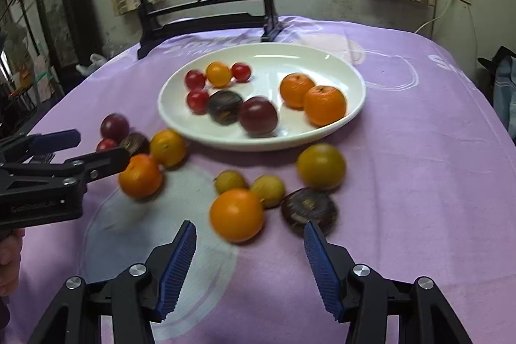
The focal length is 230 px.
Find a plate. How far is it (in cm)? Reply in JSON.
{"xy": [271, 61], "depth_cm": 34.3}
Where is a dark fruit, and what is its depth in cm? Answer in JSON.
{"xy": [225, 102], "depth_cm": 24.3}
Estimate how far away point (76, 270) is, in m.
0.15
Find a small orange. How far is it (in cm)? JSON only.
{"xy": [323, 102], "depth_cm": 21.1}
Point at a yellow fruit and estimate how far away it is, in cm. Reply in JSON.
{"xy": [321, 165], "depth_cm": 17.3}
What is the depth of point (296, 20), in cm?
51.9
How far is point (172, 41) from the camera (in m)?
0.55
